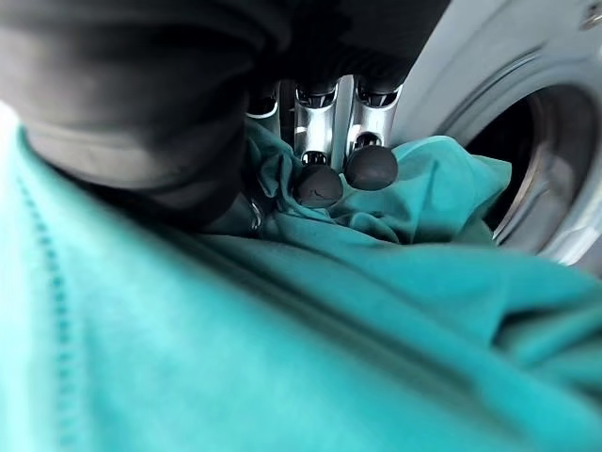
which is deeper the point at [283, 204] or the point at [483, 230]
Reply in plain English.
The point at [483, 230] lies farther out.
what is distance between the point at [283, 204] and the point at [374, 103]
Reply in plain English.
Close to 1.8 inches.
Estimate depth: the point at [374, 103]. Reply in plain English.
Estimated at 3.9 inches.
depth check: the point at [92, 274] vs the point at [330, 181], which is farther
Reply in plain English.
the point at [330, 181]
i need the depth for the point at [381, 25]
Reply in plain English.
2.5 inches.
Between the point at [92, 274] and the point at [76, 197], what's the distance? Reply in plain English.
I'd say 0.8 inches.
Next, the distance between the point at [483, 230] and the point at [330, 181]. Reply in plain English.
It comes to 3.1 inches.
